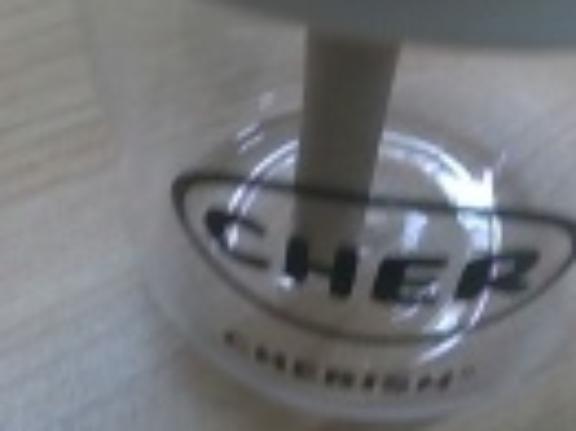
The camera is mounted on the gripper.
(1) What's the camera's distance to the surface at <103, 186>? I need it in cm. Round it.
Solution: 16
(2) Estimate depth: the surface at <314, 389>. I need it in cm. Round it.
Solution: 13
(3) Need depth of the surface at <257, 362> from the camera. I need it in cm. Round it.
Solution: 13
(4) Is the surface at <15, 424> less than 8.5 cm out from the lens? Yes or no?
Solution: No.
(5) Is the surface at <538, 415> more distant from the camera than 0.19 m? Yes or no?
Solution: No.
